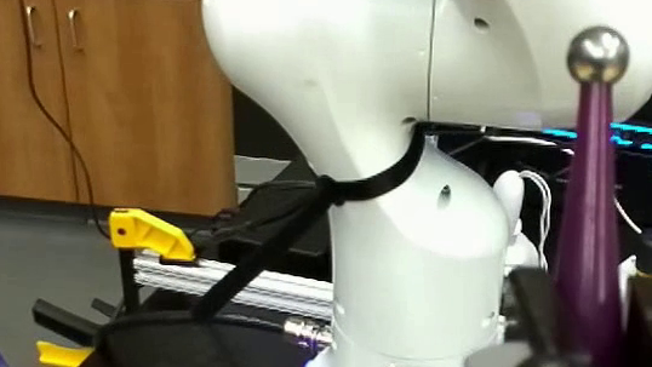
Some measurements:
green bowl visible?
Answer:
nope
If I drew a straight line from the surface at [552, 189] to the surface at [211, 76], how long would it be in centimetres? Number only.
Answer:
161.4
